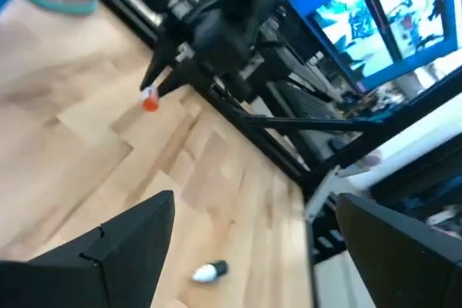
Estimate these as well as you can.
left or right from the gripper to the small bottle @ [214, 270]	left
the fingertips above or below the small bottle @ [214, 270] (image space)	above
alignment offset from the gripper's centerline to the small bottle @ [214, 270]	left: 3.0 centimetres / down: 18.1 centimetres
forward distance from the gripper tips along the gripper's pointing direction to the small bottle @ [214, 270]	16.2 centimetres
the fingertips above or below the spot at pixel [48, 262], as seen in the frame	above
